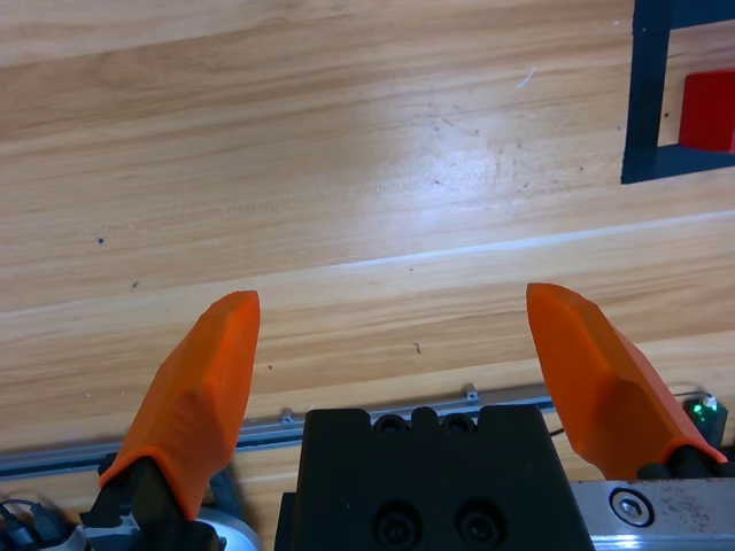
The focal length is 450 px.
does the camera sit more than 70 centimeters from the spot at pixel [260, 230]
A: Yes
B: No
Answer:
B
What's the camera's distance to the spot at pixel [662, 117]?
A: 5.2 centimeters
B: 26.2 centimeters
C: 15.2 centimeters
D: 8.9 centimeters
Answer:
B
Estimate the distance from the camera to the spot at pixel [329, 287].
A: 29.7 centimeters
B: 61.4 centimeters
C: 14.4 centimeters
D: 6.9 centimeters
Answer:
A
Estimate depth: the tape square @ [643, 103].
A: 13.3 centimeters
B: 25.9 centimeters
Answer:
B
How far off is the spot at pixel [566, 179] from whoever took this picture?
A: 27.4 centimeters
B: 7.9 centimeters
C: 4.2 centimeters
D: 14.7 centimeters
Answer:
A
